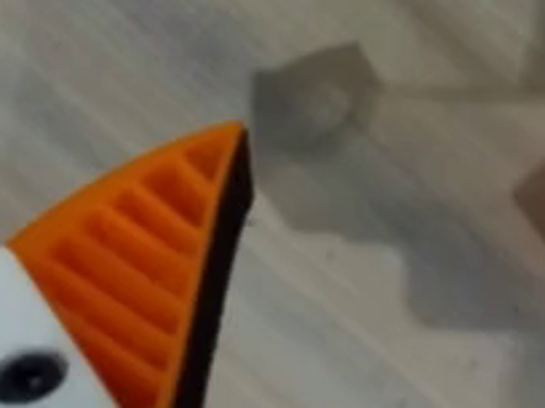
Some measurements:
How far into the scene is the point at [329, 68], counting from the camera in cm? Reply in plain English.
Roughly 26.5 cm.
Along the viewing direction, how far away is the point at [94, 54] in cm? Reply in plain English.
Estimated at 28.2 cm.
please estimate depth for the point at [174, 89]
(Unit: cm) Reply in plain English.
Roughly 28.0 cm from the viewpoint.
How long would a straight line from the point at [12, 126] to the point at [174, 89] be in cm? Reply in plain English.
Close to 5.2 cm.
Give me the range from the camera to the point at [105, 313]. (Unit: cm) Reply in plain English.
Depth: 14.3 cm.
how much farther is the point at [12, 126] compared to the point at [172, 214]
(Unit: cm) Reply in plain English.
It's 13.2 cm farther away.
the depth at the point at [391, 294] in cm? Reply in plain English.
Estimated at 29.1 cm.
